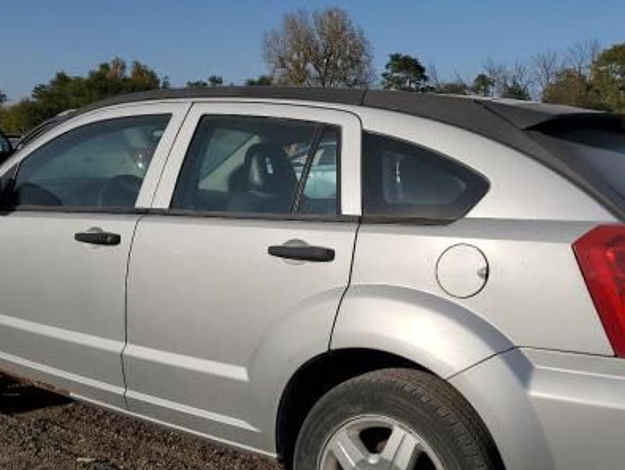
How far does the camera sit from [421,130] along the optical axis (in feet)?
9.16

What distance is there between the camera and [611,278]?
2295 millimetres

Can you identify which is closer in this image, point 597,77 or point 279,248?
point 279,248

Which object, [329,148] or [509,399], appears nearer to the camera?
[509,399]

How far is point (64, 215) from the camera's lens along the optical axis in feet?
12.3

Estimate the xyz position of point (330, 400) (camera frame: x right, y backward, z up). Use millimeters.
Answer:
(62, -2736, -560)

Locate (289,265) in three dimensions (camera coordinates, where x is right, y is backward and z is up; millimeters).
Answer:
(-80, -2861, -109)

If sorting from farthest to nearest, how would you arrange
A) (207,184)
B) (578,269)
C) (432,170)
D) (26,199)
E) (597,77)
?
(597,77) > (26,199) > (207,184) > (432,170) > (578,269)

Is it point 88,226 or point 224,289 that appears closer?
point 224,289

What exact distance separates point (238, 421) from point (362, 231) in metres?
0.90

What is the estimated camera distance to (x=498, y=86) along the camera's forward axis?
36.6m

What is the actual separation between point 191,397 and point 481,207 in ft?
4.56

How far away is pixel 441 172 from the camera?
272 centimetres

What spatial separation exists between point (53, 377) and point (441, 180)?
2.12 metres

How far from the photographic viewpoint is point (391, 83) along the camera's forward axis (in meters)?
48.8

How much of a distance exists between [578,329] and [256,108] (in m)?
1.59

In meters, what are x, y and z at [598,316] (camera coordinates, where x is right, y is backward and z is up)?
(0.81, -2.29, -0.23)

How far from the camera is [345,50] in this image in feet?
193

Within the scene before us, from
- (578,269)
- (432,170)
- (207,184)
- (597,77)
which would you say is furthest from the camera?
(597,77)

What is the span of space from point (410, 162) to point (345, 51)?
2263 inches

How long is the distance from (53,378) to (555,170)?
2472 millimetres

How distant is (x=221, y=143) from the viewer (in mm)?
3377

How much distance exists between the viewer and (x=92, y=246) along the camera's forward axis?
3.50 m
